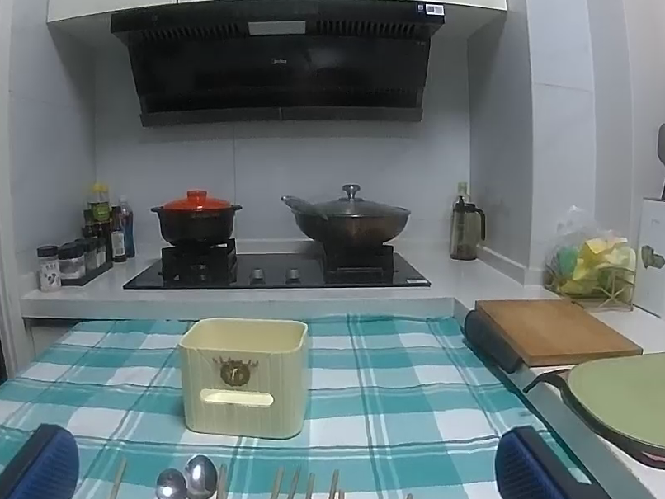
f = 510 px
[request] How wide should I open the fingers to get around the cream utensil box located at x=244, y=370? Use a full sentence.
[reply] The cream utensil box located at x=244, y=370 is roughly 16.4 cm across.
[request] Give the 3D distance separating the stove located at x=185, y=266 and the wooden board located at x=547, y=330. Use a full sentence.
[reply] The straight-line distance between the stove located at x=185, y=266 and the wooden board located at x=547, y=330 is 89.9 cm.
